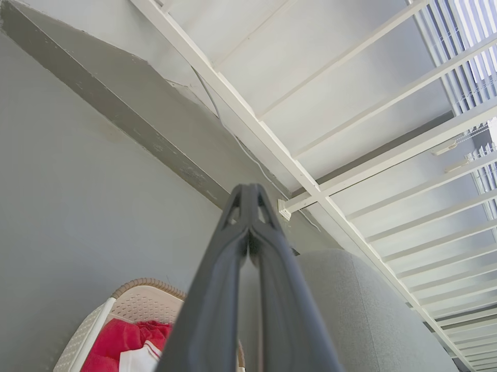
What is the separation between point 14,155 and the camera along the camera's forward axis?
1.375ft

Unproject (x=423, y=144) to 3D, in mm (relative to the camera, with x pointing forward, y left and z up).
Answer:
(791, -545, 132)

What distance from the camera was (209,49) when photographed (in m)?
0.82

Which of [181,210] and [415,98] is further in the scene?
[415,98]

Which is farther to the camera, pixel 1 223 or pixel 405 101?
pixel 405 101

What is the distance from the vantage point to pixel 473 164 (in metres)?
0.84

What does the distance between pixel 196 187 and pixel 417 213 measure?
933 millimetres

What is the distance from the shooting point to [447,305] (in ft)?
4.70

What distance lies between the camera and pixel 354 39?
2.660 feet

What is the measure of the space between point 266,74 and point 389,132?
1.757 ft

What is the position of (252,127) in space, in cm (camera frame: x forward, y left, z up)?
(76.7, -1.2, 18.0)

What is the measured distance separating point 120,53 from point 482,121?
1.07m

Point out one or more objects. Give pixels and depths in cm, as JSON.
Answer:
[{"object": "basket", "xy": [140, 303], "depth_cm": 41.1}]

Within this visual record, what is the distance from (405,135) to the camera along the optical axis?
99.5 centimetres

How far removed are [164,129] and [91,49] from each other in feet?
0.86

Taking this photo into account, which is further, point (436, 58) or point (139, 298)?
point (436, 58)

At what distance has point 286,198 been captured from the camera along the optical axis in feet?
3.60

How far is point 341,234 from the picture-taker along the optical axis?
1.33m
